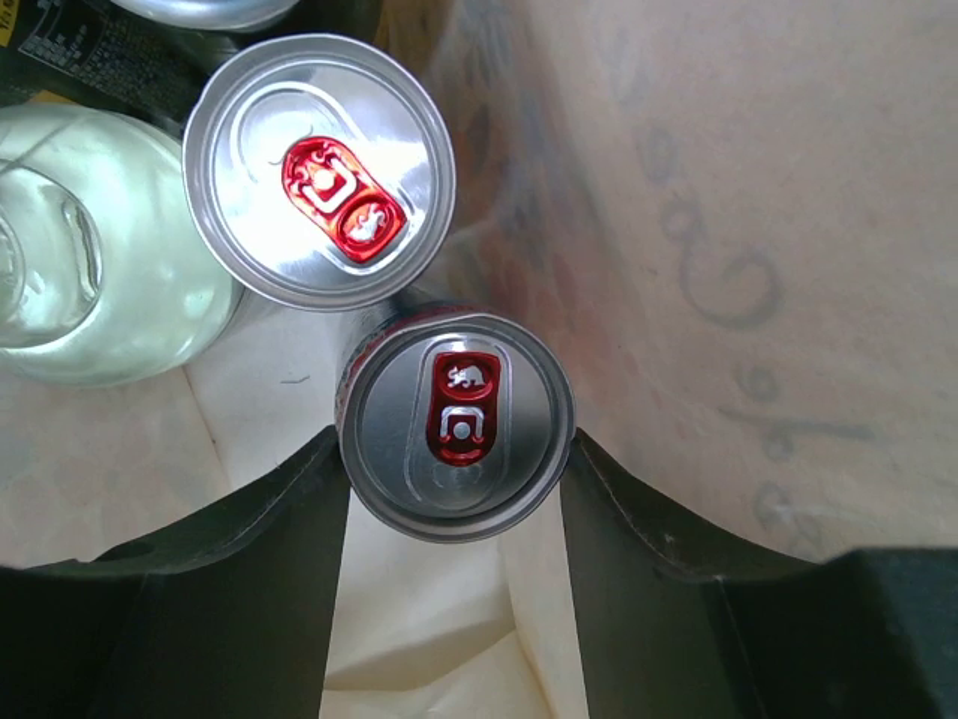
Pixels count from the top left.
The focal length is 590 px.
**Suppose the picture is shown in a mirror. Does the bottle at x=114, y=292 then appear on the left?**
No

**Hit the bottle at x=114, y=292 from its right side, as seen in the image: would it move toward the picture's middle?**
No

